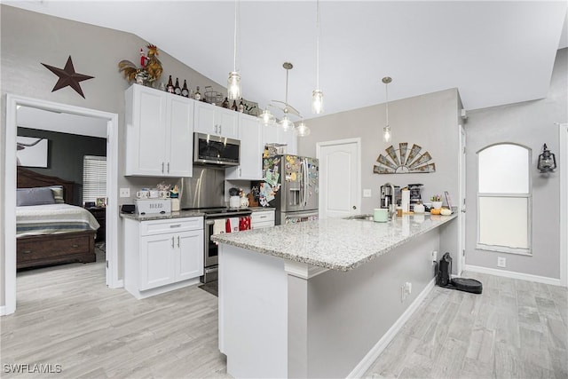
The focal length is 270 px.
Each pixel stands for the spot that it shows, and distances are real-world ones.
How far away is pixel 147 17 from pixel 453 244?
4.69 m

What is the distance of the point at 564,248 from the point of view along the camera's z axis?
3439 mm

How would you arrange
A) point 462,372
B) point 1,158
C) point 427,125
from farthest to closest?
point 427,125
point 1,158
point 462,372

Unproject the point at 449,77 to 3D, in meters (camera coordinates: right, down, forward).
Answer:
(2.07, -1.40, 3.41)

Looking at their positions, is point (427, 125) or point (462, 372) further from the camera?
point (427, 125)

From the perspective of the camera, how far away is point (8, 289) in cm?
256

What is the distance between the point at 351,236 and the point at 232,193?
2.96 m

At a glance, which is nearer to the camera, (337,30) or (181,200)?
(337,30)

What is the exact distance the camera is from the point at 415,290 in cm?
274

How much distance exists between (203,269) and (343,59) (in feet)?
10.3

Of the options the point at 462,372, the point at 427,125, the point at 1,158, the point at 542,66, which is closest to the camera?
the point at 462,372

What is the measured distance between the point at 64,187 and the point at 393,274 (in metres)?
6.61

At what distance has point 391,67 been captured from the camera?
133 inches

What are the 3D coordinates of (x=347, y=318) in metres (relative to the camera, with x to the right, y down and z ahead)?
(0.37, 0.76, 1.61)

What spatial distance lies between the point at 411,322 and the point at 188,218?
2571 millimetres

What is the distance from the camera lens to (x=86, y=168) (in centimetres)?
611

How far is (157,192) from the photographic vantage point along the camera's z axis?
350 cm

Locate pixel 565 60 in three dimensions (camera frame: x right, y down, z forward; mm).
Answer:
(3620, -1653, 3496)

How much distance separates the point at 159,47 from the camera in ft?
11.9

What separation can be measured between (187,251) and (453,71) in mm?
3879

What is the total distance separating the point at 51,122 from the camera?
17.8 feet

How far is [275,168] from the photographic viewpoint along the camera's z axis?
4414 mm

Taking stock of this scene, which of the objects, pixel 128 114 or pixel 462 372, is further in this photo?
pixel 128 114
